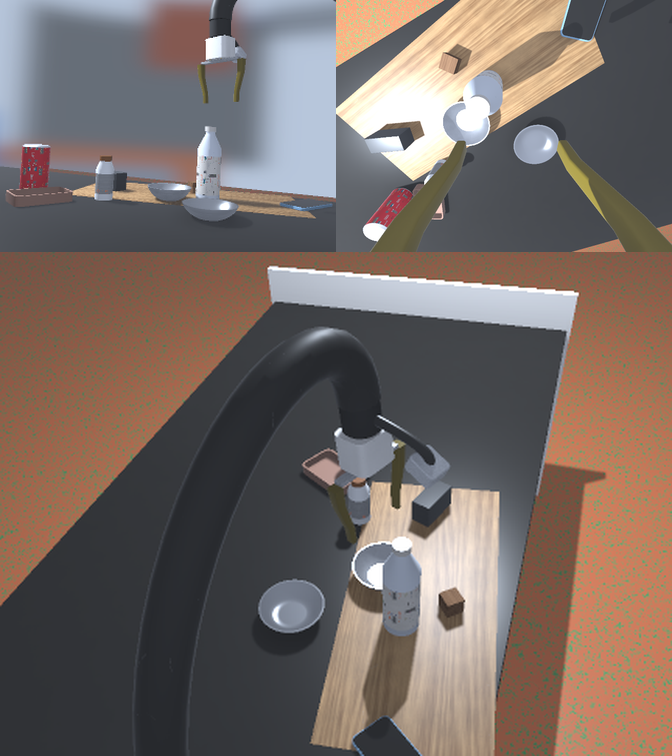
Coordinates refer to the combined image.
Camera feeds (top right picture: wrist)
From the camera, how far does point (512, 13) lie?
1.061 ft

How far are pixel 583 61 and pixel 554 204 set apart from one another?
17.39 inches

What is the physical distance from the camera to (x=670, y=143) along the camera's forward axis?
17.62 inches

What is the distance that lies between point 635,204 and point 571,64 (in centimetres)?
52.1

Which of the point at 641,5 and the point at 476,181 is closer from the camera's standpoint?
the point at 641,5

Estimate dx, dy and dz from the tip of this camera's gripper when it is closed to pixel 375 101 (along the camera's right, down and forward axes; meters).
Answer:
(-0.319, -0.078, 0.240)

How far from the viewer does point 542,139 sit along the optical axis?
0.433 m

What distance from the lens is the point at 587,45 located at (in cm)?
34.8

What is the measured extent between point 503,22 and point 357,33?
1000 millimetres

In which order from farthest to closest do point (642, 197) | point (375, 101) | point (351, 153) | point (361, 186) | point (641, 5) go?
1. point (642, 197)
2. point (361, 186)
3. point (351, 153)
4. point (375, 101)
5. point (641, 5)

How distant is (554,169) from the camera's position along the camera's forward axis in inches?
18.82

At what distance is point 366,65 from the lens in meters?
0.359

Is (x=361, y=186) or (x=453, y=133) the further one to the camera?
(x=361, y=186)

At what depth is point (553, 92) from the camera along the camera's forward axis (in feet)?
1.271

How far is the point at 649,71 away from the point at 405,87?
565 millimetres

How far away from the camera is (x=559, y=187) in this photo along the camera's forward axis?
0.507 m

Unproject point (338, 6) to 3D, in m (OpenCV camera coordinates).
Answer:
(-0.846, -0.610, 0.824)

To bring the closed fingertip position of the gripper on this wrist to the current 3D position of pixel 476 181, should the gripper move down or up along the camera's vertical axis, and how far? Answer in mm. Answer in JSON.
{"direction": "down", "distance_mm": 148}

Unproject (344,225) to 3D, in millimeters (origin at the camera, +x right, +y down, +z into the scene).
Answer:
(-556, 345, 563)

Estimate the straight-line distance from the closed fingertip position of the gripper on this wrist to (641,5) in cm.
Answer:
40.7

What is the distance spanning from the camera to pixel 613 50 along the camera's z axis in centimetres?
35.3

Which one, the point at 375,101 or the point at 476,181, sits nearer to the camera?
the point at 375,101

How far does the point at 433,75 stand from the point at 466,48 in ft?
0.322

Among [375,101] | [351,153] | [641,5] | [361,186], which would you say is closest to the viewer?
[641,5]

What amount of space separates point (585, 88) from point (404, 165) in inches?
20.71

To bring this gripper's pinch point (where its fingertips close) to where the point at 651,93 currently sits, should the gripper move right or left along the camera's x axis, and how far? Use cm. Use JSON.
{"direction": "right", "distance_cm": 35.0}

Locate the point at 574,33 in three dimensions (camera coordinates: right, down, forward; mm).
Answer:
(145, -190, 331)
